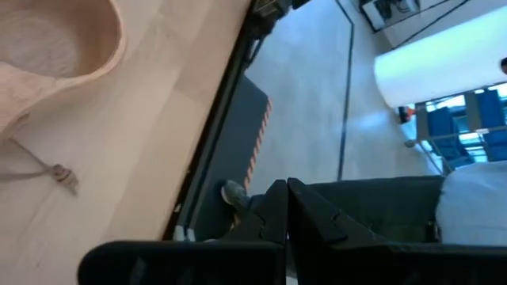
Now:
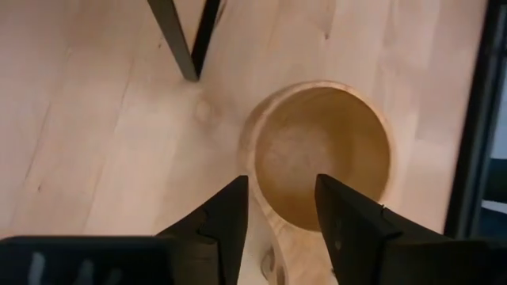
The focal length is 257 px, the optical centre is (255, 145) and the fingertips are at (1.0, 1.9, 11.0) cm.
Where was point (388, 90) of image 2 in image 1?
[157, 44]
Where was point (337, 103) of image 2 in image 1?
out of view
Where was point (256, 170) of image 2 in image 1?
out of view
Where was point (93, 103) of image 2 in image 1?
out of view
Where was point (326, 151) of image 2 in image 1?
[76, 56]
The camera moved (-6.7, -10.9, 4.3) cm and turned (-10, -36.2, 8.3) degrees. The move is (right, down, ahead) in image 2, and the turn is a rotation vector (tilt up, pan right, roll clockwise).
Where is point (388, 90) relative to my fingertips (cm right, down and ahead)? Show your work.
In image 1: (157, 44)
Lens distortion: small
Corrected for the turn = (157, 44) rotated by (10, 36.2, -8.3) degrees = (307, -2)
Disparity in y = -2 - 90 = -92 px
Pixels from centre = -2 - 145 = -147 px
Depth = (focal length × move down - pixels from centre × move ahead) / disparity = (257 × (-10.9) - (-147) × 4.3) / (-92) = (-2801.3 - (-632.1)) / (-92) = -2169.2 / (-92) = 23.6 cm
Right of the camera = (x - centre x) × depth / focal length = (388 - 255) × 23.6 / 257 = 12.2 cm
Down from the camera = (y - centre y) × depth / focal length = (90 - 145) × 23.6 / 257 = -5.1 cm
From the fingertips = (right, down, depth) - fingertips = (12.2, -5.1, 23.6) - (1.0, 1.9, 11.0) = (11.2, -7.0, 12.6) cm
Between the fingers? no
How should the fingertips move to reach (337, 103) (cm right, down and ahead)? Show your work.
In image 1: out of view, so can't triangulate
Estimated depth ≈ 15.9 cm
Right of the camera = (x - centre x) × depth / focal length = (337 - 255) × 15.9 / 257 = 5.1 cm
Down from the camera = (y - centre y) × depth / focal length = (103 - 145) × 15.9 / 257 = -2.6 cm
From the fingertips = (right, down, depth) - fingertips = (5.1, -2.6, 15.9) - (1.0, 1.9, 11.0) = (4.1, -4.5, 4.9) cm
Between the fingers? no
